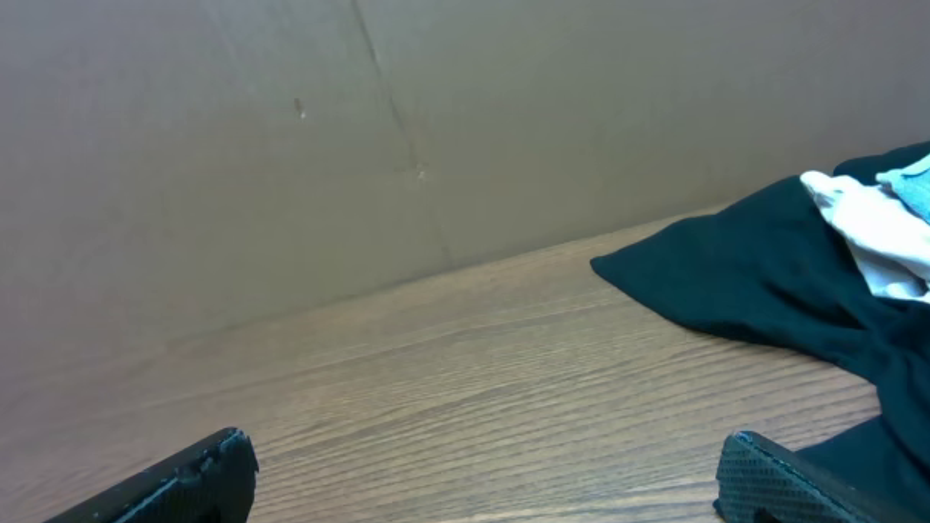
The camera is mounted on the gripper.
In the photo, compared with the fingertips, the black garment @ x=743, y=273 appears higher.
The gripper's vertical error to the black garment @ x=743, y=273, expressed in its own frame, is 4 inches down.
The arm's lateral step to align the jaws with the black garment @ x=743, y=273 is 9 inches to the right.
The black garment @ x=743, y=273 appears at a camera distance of 17 inches.
